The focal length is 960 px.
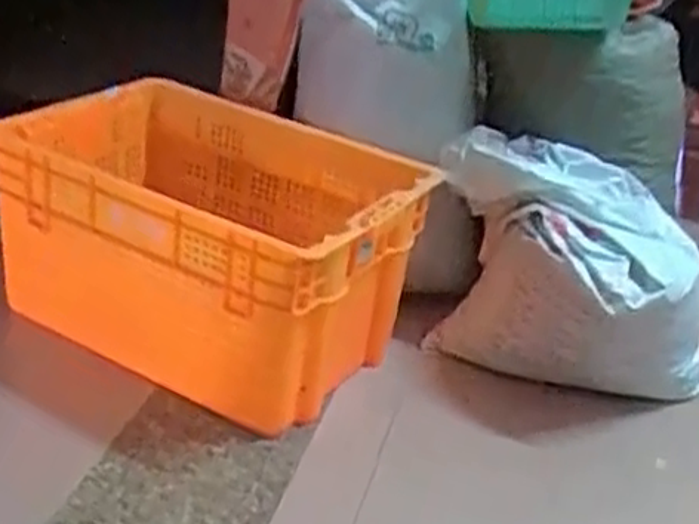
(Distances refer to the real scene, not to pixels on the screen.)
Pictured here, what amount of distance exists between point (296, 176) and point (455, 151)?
0.266 meters

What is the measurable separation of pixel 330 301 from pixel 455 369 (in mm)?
484

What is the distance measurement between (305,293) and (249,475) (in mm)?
277

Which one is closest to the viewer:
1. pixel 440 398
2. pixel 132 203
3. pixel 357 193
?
pixel 132 203

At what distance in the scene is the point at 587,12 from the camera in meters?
1.602

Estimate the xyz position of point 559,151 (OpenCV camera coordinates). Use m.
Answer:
(0.358, -0.189, 1.643)

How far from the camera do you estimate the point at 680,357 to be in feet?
5.057

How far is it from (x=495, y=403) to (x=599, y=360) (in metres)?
0.209

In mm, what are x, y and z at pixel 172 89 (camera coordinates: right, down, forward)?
(-303, -295, 1635)

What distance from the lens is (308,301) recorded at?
1.260 metres

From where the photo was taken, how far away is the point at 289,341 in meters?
1.291

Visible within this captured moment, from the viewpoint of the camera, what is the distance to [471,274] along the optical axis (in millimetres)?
1714

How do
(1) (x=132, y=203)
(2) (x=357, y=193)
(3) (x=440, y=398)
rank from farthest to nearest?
(3) (x=440, y=398) → (2) (x=357, y=193) → (1) (x=132, y=203)

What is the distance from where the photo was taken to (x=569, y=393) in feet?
5.341

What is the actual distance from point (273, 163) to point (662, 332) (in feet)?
2.228

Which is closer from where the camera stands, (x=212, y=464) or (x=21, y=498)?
(x=212, y=464)

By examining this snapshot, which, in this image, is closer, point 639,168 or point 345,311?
point 345,311

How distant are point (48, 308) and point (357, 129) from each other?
66.1 cm

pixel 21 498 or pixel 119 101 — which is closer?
pixel 119 101

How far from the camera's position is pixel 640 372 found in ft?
5.064

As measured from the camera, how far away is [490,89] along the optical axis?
2172mm

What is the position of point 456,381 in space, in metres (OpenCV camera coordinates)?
(0.191, 0.212, 1.707)

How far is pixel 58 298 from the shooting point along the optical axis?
4.818 feet
